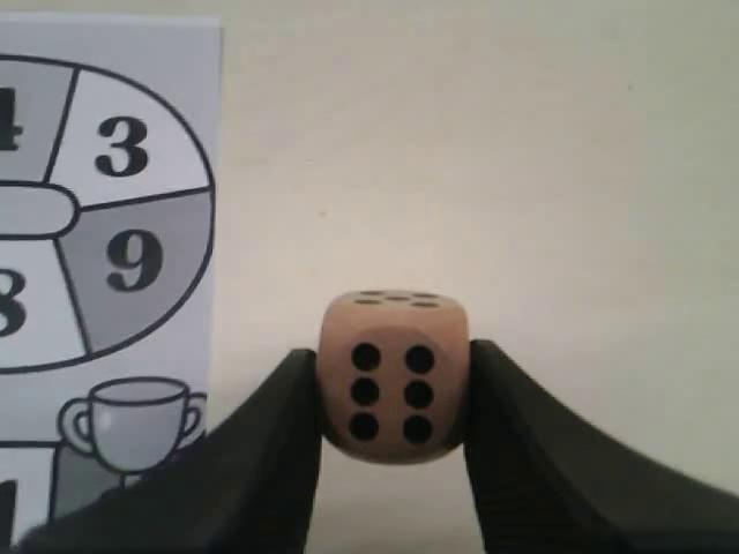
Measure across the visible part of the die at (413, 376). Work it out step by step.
Actual span ≈ 2.9 cm
Edges: (316, 376), (469, 376)
Apparent span = 469 - 316 = 153 px
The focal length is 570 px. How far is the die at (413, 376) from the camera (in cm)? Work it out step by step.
Depth = focal length * actual span / apparent span = 570 * 2.9 / 153 = 10.8 cm
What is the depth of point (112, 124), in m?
0.217
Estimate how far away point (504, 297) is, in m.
0.220
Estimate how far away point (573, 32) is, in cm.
24.5
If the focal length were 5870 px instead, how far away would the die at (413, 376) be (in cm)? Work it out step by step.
Depth = focal length * actual span / apparent span = 5870 * 2.9 / 153 = 111.3 cm
